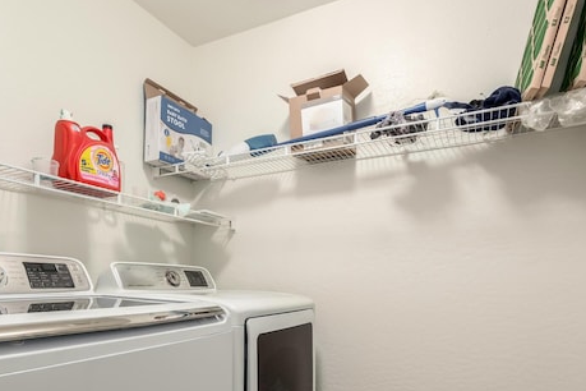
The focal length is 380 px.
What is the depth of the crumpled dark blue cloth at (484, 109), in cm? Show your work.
Opposite edges: (457, 128), (522, 96)
Real size ≈ 26.8 cm
Apparent size = √((522 - 457)² + (128 - 96)²) = 72 px
Distance from the camera = focal length · real size / apparent size = 380 · 26.8 / 72 = 141.4 cm
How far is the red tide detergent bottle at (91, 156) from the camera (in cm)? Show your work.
Opposite edges: (62, 110), (120, 191)
Real size ≈ 38.4 cm
Apparent size = √((120 - 62)² + (191 - 110)²) = 100 px
Distance from the camera = focal length · real size / apparent size = 380 · 38.4 / 100 = 145.9 cm
